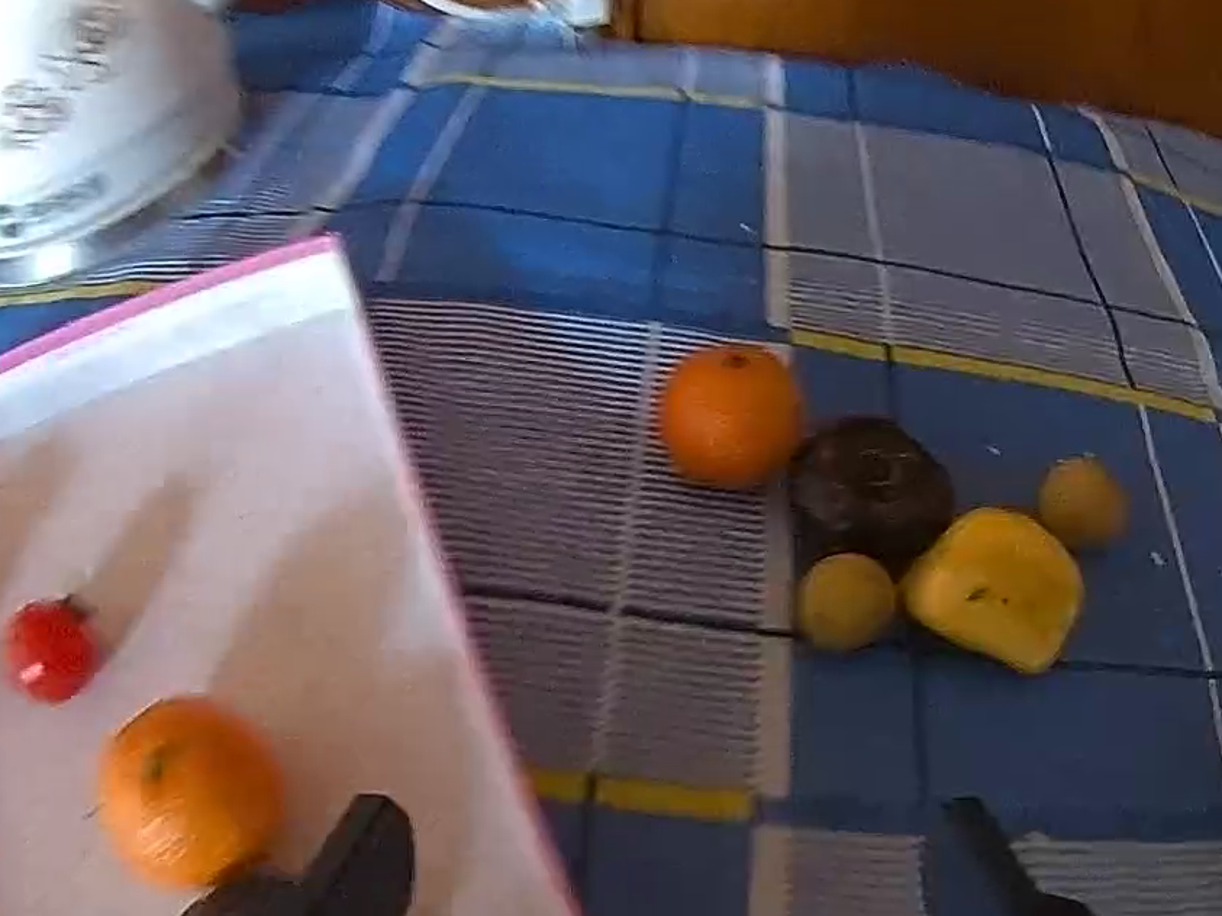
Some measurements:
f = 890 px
between the small round yellow-brown fruit at pixel [847, 596] and the dark fruit at pixel [871, 492], the smaller one irl is the small round yellow-brown fruit.
Toward the small round yellow-brown fruit at pixel [847, 596], the dark fruit at pixel [871, 492] needs a camera-frame move of 0.9 centimetres to the left, 2.7 centimetres down and 1.1 centimetres back.
